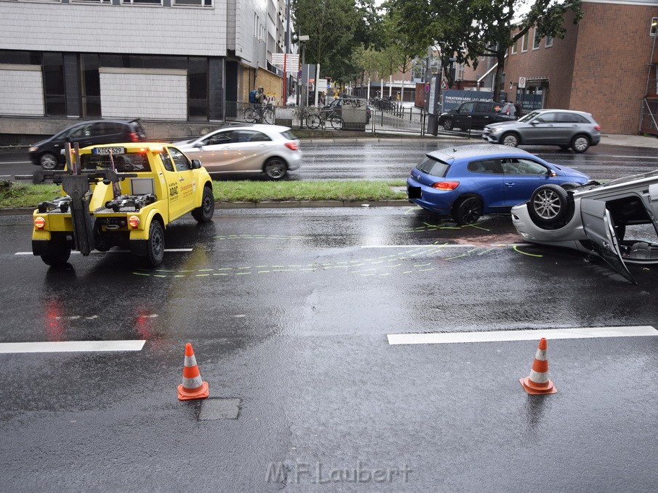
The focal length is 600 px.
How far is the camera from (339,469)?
14.2 feet

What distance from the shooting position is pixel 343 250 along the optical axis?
10287 mm

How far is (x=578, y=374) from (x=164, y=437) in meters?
3.91

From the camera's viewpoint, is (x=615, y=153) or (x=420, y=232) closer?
(x=420, y=232)

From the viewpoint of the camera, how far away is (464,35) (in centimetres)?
3483

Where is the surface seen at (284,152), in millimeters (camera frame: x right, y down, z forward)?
(-1288, -2747, 17426)

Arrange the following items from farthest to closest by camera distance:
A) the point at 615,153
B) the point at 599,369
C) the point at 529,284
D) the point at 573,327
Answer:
the point at 615,153, the point at 529,284, the point at 573,327, the point at 599,369

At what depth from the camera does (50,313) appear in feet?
24.4

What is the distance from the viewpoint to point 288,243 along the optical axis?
422 inches

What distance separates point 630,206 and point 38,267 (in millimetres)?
9375

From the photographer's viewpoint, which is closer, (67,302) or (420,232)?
(67,302)

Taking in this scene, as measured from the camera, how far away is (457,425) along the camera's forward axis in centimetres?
490

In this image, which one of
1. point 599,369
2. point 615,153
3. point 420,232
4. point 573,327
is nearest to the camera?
point 599,369

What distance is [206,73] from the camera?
29.1m

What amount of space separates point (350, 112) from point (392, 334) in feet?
81.5

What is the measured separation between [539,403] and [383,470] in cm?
174

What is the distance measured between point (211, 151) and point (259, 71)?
30903 mm

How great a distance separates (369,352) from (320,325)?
3.01ft

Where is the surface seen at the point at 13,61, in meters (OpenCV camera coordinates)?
(-15.28, -8.95, 29.03)

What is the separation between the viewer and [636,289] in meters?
8.28

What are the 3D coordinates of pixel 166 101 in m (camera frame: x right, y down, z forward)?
(-8.01, -7.16, 29.44)

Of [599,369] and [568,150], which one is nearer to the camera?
[599,369]

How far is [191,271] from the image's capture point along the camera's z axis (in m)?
9.12
